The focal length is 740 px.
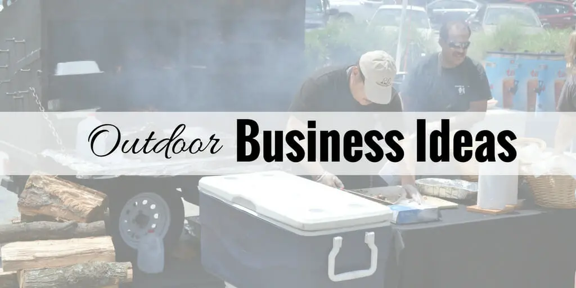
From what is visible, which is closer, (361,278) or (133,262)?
(361,278)

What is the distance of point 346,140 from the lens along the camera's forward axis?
173 inches

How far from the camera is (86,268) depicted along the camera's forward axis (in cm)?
435

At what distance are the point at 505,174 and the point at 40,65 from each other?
3.21 meters

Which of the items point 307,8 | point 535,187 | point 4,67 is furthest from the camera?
point 307,8

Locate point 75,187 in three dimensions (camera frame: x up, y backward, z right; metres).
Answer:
(-0.29, -4.97, -1.42)

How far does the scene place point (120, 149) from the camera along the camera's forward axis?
17.1ft

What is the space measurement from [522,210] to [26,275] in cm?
275

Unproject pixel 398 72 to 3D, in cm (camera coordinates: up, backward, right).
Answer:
(103, -1067, 159)

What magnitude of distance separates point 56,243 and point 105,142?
90 centimetres

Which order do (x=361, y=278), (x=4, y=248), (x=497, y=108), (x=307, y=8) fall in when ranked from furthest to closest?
(x=307, y=8) → (x=497, y=108) → (x=4, y=248) → (x=361, y=278)

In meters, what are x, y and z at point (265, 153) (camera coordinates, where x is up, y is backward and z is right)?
(-0.07, -5.53, -0.17)

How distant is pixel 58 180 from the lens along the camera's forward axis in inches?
197

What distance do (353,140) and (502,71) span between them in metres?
7.40

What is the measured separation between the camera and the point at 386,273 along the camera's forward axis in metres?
3.23

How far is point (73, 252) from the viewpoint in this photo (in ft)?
14.6

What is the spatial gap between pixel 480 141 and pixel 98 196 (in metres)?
2.52

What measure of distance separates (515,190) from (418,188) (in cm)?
53

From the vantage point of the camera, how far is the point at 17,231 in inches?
184

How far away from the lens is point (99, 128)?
5270 mm

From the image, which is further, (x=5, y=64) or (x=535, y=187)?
(x=5, y=64)

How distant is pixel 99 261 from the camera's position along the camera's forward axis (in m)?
4.44

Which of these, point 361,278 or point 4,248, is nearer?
point 361,278
